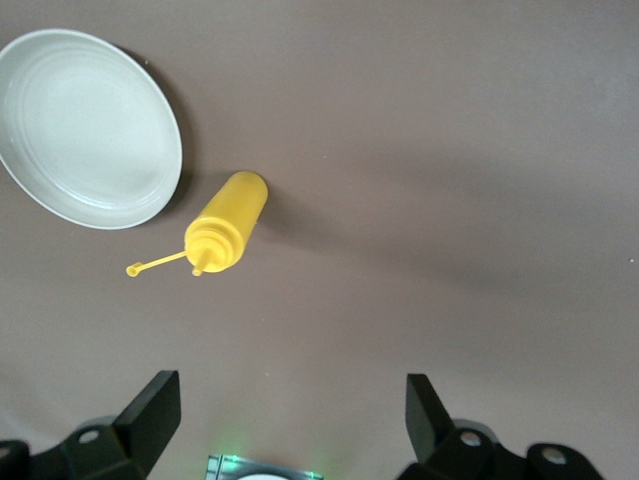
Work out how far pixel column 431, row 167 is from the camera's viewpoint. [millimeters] The camera is 414 mm from pixel column 431, row 167.
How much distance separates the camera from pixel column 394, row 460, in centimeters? I'd say 62.8 cm.
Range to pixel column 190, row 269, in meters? It's roughly 0.485 m from the lens.
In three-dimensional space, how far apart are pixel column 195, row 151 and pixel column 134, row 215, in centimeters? ~10.1 cm
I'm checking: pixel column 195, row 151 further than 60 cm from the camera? Nope
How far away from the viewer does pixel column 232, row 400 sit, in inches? It's 22.9 in away.
